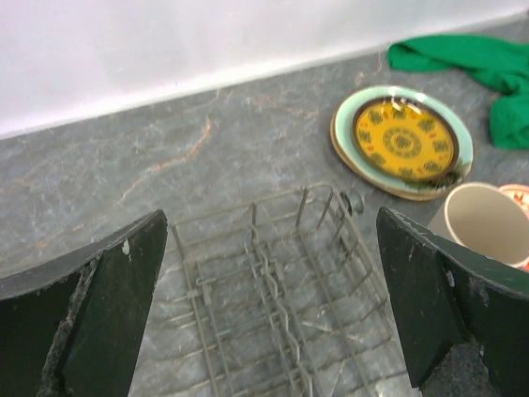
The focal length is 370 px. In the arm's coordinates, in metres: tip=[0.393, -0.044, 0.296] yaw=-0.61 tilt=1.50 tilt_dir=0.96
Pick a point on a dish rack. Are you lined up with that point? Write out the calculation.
Dish rack: pixel (275, 307)
Spot straight below the gripper: (262, 349)
Offset right in the picture ≈ 0.013 m
Offset up in the picture ≈ 0.044 m
Picture right, in the arm's axes = (cos(yaw), sin(yaw)) = (cos(-0.61), sin(-0.61)) = (0.820, -0.573)
Picture up, in the arm's axes = (-sin(yaw), cos(yaw)) = (0.573, 0.820)
Move = offset right * picture right + offset up * picture up = 0.013 * (0.820, -0.573) + 0.044 * (0.573, 0.820) = (0.036, 0.029) m
Goal = tip + move = (0.393, -0.044) + (0.036, 0.029) = (0.429, -0.015) m
Distance to move = sqrt(0.036^2 + 0.029^2) = 0.046 m
Lined up (within 0.02 m)? 0.046 >= 0.02, so no
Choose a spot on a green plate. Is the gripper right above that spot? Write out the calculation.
Green plate: pixel (346, 124)
Spot straight below the gripper: (262, 349)
Offset right in the picture ≈ 0.114 m
Offset up in the picture ≈ 0.286 m
Picture right, in the arm's axes = (cos(yaw), sin(yaw)) = (cos(-0.61), sin(-0.61)) = (0.820, -0.573)
Picture up, in the arm's axes = (-sin(yaw), cos(yaw)) = (0.573, 0.820)
Move = offset right * picture right + offset up * picture up = 0.114 * (0.820, -0.573) + 0.286 * (0.573, 0.820) = (0.257, 0.169) m
Goal = tip + move = (0.393, -0.044) + (0.257, 0.169) = (0.650, 0.125) m
Distance to move = sqrt(0.257^2 + 0.169^2) = 0.308 m
Lined up (within 0.02 m)? 0.308 >= 0.02, so no
